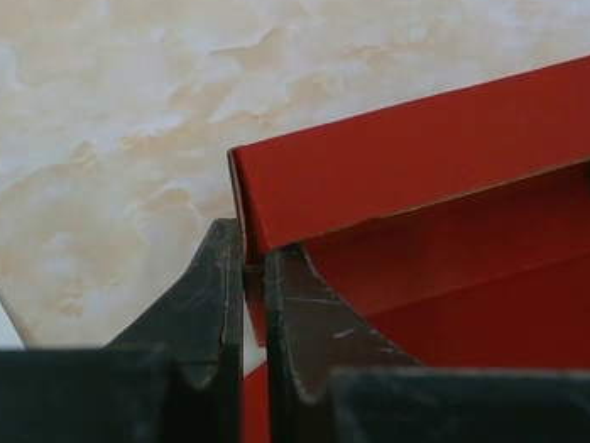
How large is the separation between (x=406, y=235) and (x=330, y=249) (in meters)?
0.023

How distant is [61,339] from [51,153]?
0.063 metres

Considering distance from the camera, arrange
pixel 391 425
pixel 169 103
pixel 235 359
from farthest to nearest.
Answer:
pixel 169 103 → pixel 235 359 → pixel 391 425

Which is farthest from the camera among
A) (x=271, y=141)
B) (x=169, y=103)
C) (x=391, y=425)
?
(x=169, y=103)

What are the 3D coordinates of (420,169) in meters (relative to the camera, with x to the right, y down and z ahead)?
(0.023, -0.010, 0.123)

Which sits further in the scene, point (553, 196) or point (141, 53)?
point (141, 53)

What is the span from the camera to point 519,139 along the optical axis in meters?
0.125

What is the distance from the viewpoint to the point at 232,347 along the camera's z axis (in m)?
0.081

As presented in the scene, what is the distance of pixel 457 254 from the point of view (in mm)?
200

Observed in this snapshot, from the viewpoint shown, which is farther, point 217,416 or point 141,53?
point 141,53

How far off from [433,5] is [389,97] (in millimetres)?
43

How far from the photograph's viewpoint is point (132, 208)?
0.212m

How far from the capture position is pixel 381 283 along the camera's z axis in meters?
0.198

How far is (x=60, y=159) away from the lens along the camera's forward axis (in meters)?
0.217

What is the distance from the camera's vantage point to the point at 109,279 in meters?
0.204

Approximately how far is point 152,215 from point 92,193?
22 mm

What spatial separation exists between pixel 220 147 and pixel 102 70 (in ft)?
0.178

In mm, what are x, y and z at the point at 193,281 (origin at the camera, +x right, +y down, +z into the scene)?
(-16, 9, 105)

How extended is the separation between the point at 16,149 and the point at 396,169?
0.149 metres

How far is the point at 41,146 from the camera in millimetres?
219

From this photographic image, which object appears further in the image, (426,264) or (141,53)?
(141,53)

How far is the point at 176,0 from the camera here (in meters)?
0.239

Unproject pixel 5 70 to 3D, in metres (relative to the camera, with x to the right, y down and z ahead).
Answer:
(-0.105, -0.055, 0.229)
